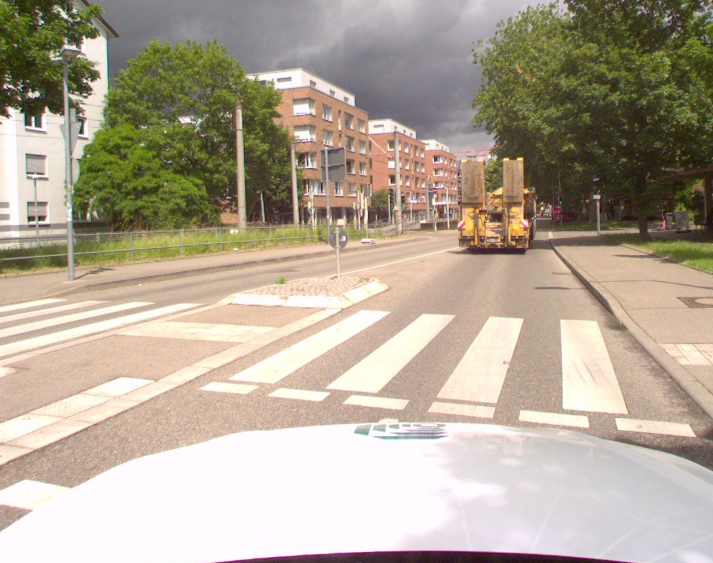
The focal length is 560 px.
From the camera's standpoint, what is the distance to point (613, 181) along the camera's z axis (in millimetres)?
22156

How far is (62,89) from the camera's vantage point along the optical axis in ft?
54.1

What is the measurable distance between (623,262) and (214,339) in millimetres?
11379

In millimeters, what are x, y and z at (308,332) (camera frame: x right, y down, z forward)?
(-606, 631, 7605)

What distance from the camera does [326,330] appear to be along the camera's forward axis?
7707mm

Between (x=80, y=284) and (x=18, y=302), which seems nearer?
(x=18, y=302)

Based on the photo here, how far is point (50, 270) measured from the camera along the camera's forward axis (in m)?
15.4

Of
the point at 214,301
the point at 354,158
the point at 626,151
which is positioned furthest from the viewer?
the point at 354,158

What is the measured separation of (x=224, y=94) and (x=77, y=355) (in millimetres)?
31484

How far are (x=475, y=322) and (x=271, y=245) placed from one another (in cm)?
1742

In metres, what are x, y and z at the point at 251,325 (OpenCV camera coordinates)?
(-1.42, 0.57, 8.06)

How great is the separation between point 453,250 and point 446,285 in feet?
37.2

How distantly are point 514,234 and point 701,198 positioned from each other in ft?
69.2

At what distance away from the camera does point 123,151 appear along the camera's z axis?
33989 mm

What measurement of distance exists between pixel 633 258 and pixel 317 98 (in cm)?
4844

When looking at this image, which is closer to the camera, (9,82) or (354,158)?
(9,82)

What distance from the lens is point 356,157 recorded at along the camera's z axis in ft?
229

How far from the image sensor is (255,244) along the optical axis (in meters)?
23.7

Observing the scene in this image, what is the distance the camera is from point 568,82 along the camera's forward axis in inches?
776

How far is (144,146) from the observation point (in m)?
34.7

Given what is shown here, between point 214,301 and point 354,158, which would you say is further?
point 354,158

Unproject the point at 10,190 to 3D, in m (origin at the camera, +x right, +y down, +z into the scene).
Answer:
(-19.09, -5.13, 32.18)

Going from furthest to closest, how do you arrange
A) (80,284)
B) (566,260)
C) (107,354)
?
(566,260), (80,284), (107,354)
